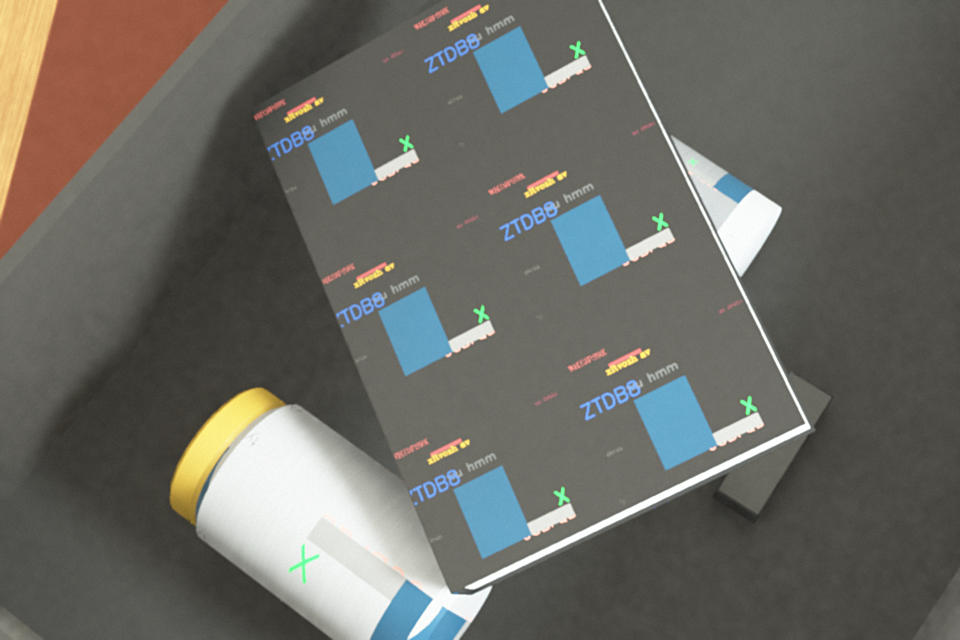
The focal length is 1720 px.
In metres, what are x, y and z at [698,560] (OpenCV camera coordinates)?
(0.104, 0.114, 0.820)

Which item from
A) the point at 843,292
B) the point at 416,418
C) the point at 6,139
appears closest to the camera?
the point at 416,418

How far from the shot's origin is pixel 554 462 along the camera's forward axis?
27.12 inches

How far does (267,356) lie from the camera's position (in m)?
0.855

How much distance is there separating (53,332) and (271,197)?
6.32 inches

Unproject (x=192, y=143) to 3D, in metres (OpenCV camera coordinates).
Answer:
(-0.128, -0.079, 0.768)

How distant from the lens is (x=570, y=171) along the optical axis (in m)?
0.707

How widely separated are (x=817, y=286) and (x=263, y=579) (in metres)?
0.315

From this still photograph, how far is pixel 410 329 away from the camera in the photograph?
2.353 ft

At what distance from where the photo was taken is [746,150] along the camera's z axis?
0.888m

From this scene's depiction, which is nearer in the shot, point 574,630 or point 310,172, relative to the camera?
point 310,172

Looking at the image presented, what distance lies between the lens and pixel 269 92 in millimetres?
808

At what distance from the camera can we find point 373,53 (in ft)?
2.438

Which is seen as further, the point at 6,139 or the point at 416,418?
the point at 6,139

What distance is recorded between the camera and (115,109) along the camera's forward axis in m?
0.901

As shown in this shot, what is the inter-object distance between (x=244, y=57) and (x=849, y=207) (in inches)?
12.59

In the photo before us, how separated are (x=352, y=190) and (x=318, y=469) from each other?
12.0cm

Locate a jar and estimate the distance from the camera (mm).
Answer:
[316,523], 729 mm
